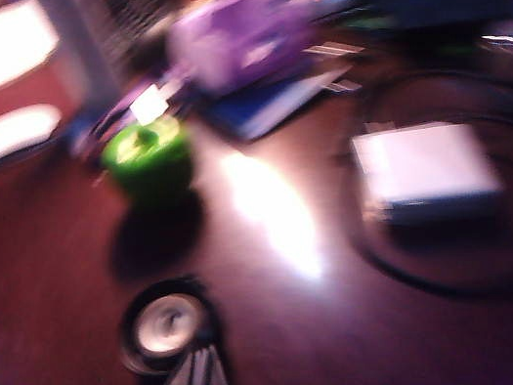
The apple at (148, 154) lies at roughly 358 mm from the camera.
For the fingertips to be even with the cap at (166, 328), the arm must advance 122 mm.
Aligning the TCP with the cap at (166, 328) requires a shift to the left.
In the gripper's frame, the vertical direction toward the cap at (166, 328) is down.
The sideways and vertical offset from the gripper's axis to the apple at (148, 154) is 73 mm to the left and 87 mm down.
